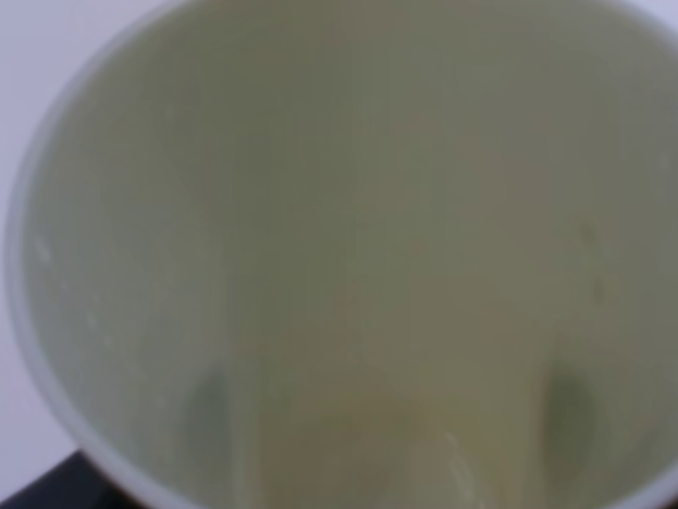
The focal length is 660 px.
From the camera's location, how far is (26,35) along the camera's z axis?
351mm

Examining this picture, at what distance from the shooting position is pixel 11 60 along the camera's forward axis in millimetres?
335

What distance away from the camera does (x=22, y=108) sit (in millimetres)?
301

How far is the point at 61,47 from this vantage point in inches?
13.23

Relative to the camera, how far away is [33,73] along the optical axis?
0.32m
